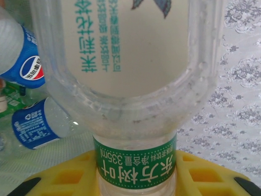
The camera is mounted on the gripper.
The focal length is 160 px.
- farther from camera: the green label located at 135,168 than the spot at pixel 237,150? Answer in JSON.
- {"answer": false}
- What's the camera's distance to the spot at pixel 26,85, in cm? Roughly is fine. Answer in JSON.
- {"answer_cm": 17}
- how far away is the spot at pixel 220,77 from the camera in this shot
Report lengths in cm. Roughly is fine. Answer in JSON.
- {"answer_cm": 34}
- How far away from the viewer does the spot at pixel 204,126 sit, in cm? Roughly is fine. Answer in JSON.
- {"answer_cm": 46}
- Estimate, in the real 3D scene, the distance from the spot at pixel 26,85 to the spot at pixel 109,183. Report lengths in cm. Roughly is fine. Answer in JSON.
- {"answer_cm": 15}
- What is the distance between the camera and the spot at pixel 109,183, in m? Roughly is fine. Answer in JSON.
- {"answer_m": 0.07}
